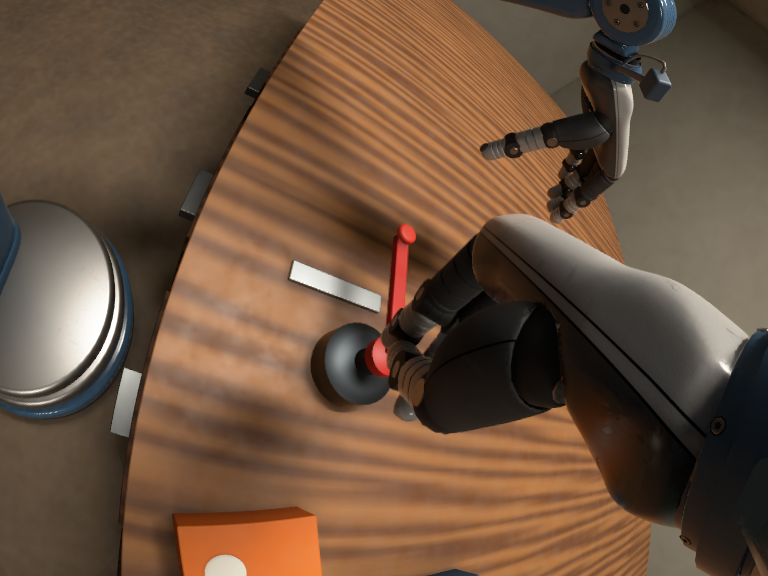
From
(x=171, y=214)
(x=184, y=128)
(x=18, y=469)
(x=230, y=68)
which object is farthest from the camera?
(x=230, y=68)

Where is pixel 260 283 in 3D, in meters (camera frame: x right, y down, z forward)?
(-0.147, -0.005, 0.411)

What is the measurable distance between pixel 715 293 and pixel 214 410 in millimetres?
4132

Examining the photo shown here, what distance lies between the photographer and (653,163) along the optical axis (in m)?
3.466

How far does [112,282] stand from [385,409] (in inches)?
29.91

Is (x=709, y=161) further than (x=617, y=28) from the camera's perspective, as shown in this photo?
Yes

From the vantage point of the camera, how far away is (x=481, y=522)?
49.6cm

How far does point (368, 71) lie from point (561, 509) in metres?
1.091

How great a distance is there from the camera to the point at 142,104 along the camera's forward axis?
1170mm

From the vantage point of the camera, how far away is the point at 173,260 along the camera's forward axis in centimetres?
112.0

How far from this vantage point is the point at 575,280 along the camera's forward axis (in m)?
0.093

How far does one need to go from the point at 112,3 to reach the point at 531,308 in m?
2.434

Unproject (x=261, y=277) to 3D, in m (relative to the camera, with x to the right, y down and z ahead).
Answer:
(-0.147, -0.013, 0.414)

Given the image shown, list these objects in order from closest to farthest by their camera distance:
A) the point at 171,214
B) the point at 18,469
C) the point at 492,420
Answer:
the point at 492,420 < the point at 18,469 < the point at 171,214

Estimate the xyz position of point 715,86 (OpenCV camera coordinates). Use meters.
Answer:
(4.325, -2.629, 2.724)

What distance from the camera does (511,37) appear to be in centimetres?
450.3

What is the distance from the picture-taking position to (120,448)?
2.677ft

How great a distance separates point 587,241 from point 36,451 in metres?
2.083

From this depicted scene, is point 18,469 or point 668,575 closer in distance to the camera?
point 18,469

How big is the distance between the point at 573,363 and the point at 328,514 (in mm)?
390

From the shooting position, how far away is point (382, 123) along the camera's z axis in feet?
2.193

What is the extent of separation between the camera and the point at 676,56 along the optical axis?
3.257m
